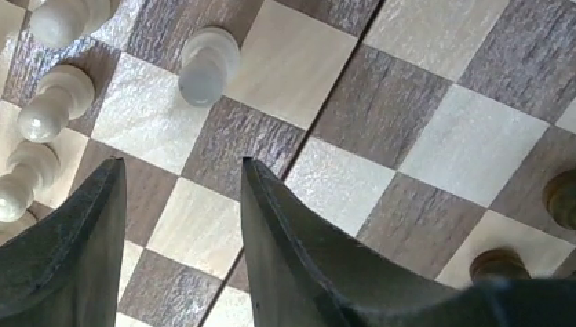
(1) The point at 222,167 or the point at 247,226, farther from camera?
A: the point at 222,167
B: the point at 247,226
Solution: A
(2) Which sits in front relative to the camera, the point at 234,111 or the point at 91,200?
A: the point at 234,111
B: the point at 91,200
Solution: B
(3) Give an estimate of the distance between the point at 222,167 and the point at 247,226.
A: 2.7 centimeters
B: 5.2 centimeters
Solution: B
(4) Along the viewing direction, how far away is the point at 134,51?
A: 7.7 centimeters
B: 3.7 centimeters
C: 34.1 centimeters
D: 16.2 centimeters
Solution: D
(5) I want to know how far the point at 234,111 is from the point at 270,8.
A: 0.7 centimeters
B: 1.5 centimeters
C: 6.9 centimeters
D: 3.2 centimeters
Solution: D
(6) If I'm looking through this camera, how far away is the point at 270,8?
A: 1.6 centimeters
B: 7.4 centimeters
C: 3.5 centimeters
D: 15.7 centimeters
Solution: D
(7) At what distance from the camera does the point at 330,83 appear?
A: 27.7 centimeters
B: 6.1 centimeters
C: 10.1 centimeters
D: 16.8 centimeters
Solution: D
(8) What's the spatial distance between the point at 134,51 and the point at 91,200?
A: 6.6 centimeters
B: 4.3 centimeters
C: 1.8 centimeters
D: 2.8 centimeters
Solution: A
